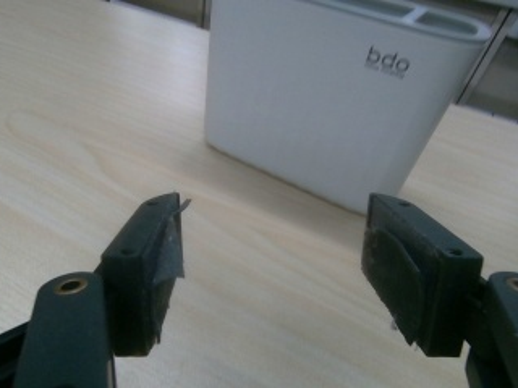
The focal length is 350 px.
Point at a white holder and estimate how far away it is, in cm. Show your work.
Location: (335, 97)
Edges: (206, 95), (446, 110)
Span in the image = √((446 − 206)² + (110 − 95)²) = 240 px
True span ≈ 14.7 cm
Distance from the camera = focal length × true span / span in the image = 350 × 14.7 / 240 = 21.4 cm
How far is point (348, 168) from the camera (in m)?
0.21
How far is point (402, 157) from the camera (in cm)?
19.6
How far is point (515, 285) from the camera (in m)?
0.07
